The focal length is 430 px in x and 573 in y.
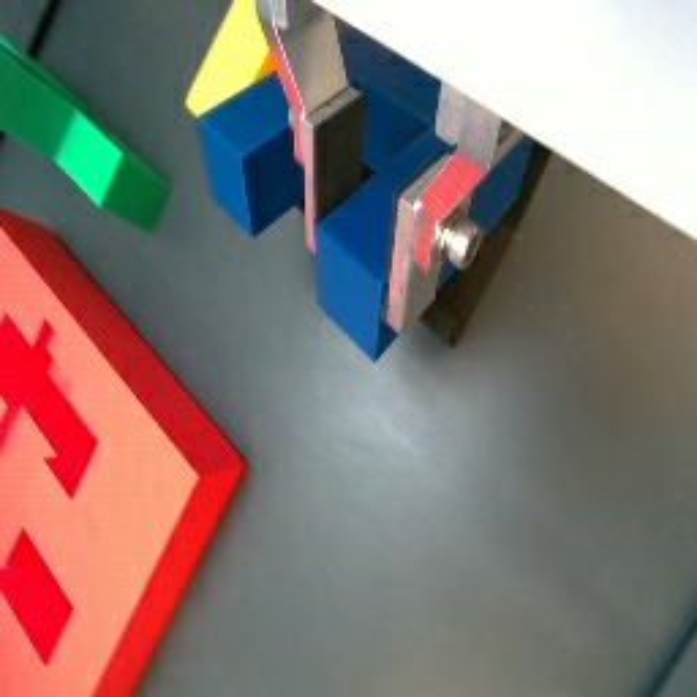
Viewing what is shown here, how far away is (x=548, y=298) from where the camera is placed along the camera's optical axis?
8.98 inches

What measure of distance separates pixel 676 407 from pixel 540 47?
0.672 feet

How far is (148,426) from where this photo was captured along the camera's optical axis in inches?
9.33

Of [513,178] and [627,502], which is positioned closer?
[513,178]

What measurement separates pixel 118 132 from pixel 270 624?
29.4cm

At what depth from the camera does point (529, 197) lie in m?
0.22

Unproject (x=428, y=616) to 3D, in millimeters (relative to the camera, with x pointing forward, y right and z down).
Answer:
(236, 49, 111)

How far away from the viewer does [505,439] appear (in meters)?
0.23

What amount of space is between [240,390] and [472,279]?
6.06 inches

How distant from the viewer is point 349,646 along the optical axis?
9.79 inches

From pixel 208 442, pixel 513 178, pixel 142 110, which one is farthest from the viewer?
pixel 142 110

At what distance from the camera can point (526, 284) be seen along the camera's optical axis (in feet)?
0.76

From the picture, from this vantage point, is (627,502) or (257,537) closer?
(627,502)

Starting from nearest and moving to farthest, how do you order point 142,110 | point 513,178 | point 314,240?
point 314,240 → point 513,178 → point 142,110

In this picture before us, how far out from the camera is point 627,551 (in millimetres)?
210

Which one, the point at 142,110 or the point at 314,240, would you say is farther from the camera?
the point at 142,110

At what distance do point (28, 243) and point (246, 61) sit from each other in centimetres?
18.2

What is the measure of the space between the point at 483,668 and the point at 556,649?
0.125ft

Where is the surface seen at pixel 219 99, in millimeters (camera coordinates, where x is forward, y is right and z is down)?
(256, -73, -114)

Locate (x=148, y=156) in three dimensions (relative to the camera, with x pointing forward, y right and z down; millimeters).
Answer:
(318, -144, -110)

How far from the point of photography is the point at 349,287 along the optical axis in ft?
0.50

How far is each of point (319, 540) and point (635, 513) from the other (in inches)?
6.63

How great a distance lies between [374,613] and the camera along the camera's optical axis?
9.68 inches
